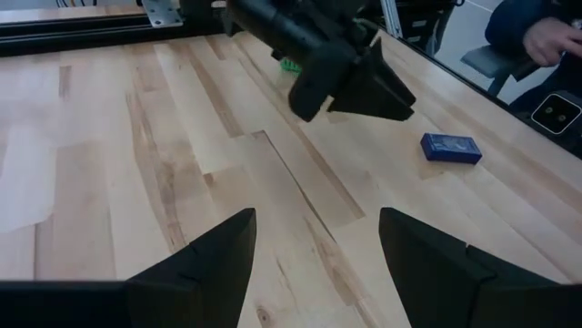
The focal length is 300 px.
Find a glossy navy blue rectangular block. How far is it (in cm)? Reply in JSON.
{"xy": [447, 148], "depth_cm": 34.4}
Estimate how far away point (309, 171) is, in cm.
32.3
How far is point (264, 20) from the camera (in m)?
0.259
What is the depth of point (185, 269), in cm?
6.2
